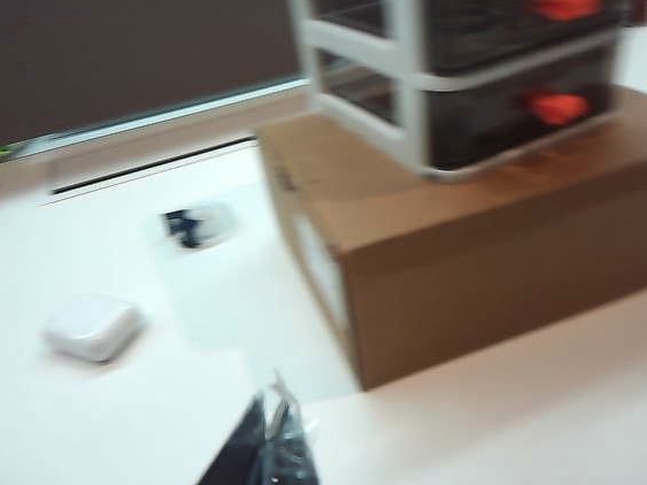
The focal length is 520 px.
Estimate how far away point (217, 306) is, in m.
0.344
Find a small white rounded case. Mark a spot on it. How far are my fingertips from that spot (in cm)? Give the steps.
Where the fingertips would meet: at (270, 419), depth ≈ 9.5 cm
Small white rounded case: at (94, 328), depth ≈ 30.9 cm
Forward = object depth − fingertip depth = 30.9 − 9.5 = 21.4 cm
Right of the fingertips ≈ -12.4 cm
Down from the fingertips ≈ 3.1 cm
Total distance = √(forward² + right² + down²) = √(21.4² + (-12.4)² + 3.1²) = 24.9 cm
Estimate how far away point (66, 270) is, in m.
0.402
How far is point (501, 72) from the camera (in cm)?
25.2
